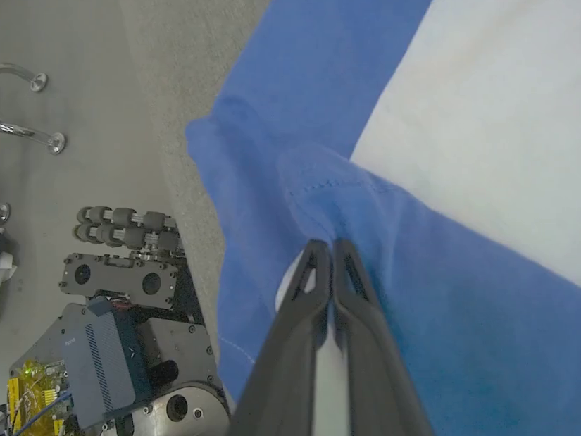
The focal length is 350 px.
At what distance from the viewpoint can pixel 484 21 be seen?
149 millimetres

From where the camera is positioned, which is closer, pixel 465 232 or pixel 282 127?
pixel 465 232

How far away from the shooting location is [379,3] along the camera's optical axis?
16.6 cm

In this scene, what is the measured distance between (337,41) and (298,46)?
20 mm

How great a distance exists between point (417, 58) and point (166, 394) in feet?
1.34

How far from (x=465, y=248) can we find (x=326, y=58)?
4.60 inches

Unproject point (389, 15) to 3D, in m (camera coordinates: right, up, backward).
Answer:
(0.049, 0.100, -0.166)

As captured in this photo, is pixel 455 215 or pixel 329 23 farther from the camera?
pixel 329 23

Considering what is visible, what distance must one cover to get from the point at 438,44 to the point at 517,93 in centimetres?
4.4

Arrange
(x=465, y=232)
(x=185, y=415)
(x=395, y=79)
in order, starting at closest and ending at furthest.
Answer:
1. (x=465, y=232)
2. (x=395, y=79)
3. (x=185, y=415)

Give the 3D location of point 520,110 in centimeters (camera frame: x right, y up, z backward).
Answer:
(9.7, 4.5, -13.7)

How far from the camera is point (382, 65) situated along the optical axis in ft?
0.55

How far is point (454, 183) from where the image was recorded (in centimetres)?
14.4

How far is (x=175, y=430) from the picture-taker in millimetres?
370

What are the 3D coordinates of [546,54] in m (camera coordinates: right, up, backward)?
(0.107, 0.069, -0.135)

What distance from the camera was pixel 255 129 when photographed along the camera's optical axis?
0.586 feet

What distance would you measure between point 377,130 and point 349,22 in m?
0.06

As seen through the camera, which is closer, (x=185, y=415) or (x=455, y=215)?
(x=455, y=215)

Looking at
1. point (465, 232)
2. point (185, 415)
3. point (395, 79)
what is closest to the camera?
point (465, 232)

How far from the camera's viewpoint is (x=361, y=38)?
6.78 inches

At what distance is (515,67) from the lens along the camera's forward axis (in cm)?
14.1

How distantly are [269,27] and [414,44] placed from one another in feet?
0.25

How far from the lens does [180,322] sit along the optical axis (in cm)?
40.3
